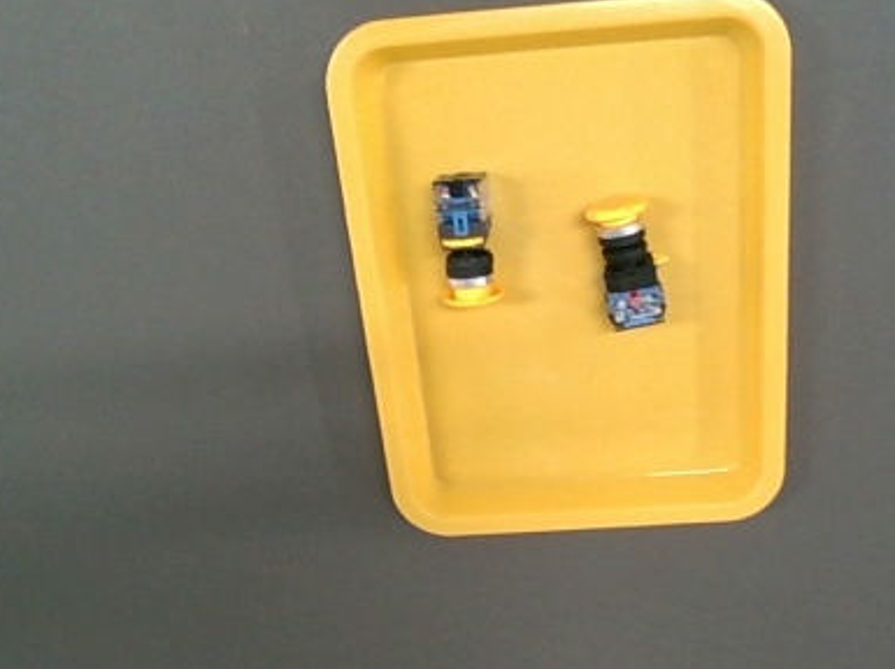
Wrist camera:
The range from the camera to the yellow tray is 621 mm.
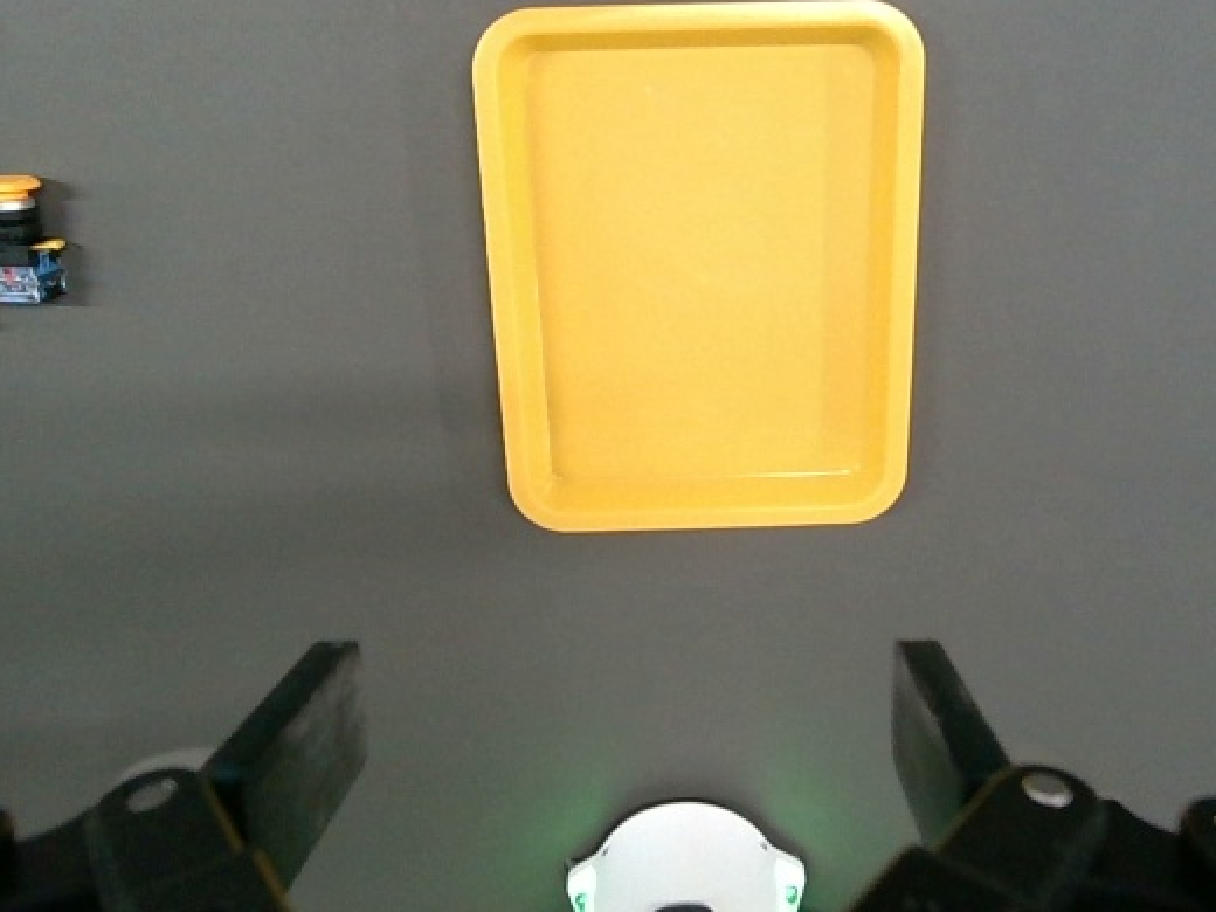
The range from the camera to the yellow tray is 570 mm.
